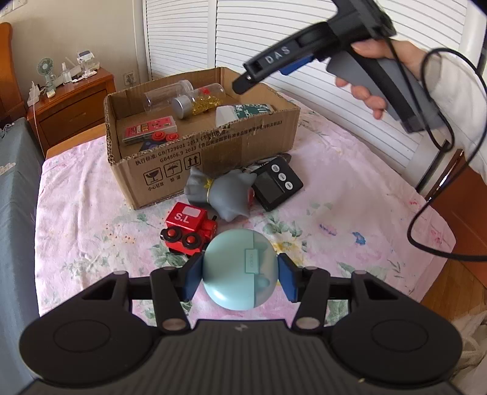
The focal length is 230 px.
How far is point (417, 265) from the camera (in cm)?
21.5
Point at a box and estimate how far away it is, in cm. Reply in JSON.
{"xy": [154, 174], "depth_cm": 23.5}
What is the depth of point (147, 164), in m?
0.219
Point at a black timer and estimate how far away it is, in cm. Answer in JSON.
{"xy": [276, 183], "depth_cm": 27.8}
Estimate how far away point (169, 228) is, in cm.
21.5
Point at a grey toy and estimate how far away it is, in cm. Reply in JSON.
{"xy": [229, 194], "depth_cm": 23.3}
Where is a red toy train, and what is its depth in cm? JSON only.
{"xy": [190, 229], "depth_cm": 21.4}
